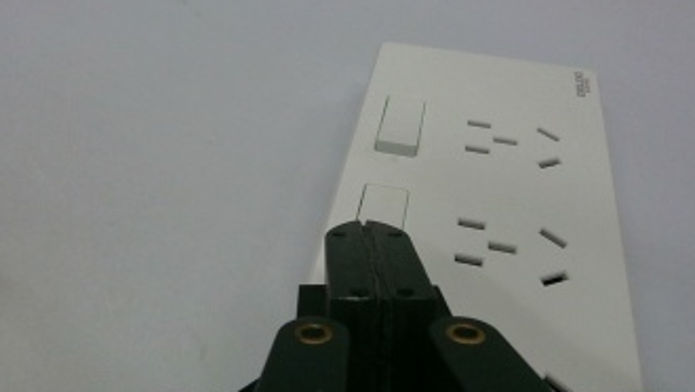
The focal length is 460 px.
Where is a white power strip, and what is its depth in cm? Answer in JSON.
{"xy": [477, 169], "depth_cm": 14.7}
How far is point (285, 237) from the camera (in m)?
0.161
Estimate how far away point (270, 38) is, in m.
0.231
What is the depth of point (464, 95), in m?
0.167
